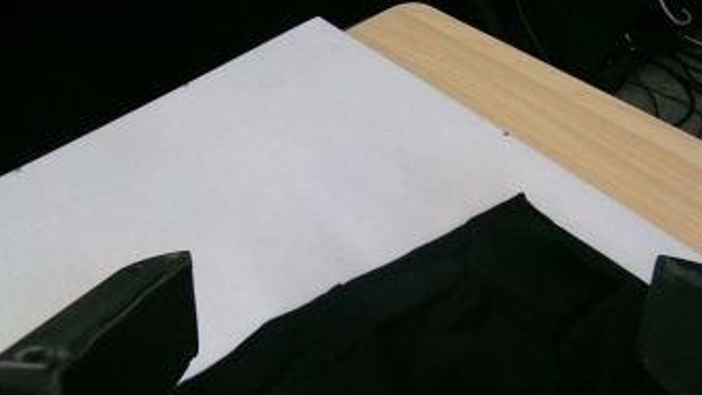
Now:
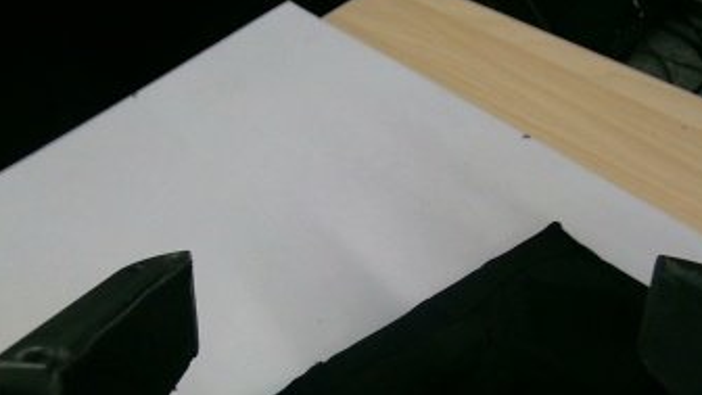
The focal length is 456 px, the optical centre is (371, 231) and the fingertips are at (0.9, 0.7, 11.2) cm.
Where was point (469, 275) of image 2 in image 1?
[455, 229]
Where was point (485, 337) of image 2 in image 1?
[463, 270]
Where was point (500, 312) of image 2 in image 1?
[475, 254]
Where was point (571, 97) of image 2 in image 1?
[546, 107]
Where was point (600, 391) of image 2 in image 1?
[544, 310]
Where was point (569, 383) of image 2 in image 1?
[522, 304]
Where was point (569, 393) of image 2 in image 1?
[522, 311]
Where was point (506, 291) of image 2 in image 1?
[480, 239]
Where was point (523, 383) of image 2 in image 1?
[489, 302]
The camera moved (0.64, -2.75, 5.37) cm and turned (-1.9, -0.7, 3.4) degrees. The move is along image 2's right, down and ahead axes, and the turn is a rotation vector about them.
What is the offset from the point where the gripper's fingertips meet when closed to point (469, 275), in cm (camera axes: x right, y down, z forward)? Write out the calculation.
Same point in image 1: (455, 229)
Lens distortion: small
With the camera's turn undone = (455, 229) rotated by (1.9, 0.7, -3.4) degrees = (460, 209)
Shift in y = 209 - 275 = -66 px
Pixels from centre = 209 - 231 = -22 px
Depth = (focal length * move down - pixels from centre * move ahead) / shift = (456 * (-2.75) - (-22) * 5.37) / (-66) = (-1254 - (-118.14)) / (-66) = -1135.86 / (-66) = 17.2 cm
Right of the camera = (x - centre x) * depth / focal length = (469 - 371) * 17.2 / 456 = 3.7 cm
Down from the camera = (y - centre y) * depth / focal length = (275 - 231) * 17.2 / 456 = 1.7 cm
Offset = (right, down, depth) - fingertips = (3.7, 1.7, 17.2) - (0.9, 0.7, 11.2) = (2.8, 1.0, 6.0) cm
Between the fingers? no
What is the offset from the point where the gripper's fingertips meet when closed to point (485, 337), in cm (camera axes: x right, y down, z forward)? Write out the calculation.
Same point in image 1: (463, 270)
Lens distortion: small
With the camera's turn undone = (463, 270) rotated by (1.9, 0.7, -3.4) degrees = (470, 249)
Shift in y = 249 - 337 = -88 px
Pixels from centre = 249 - 231 = 18 px
Depth = (focal length * move down - pixels from centre * move ahead) / shift = (456 * (-2.75) - 18 * 5.37) / (-88) = (-1254 - 96.66) / (-88) = -1350.66 / (-88) = 15.3 cm
Right of the camera = (x - centre x) * depth / focal length = (485 - 371) * 15.3 / 456 = 3.8 cm
Down from the camera = (y - centre y) * depth / focal length = (337 - 231) * 15.3 / 456 = 3.6 cm
Offset = (right, down, depth) - fingertips = (3.8, 3.6, 15.3) - (0.9, 0.7, 11.2) = (2.9, 2.9, 4.1) cm
Between the fingers? no
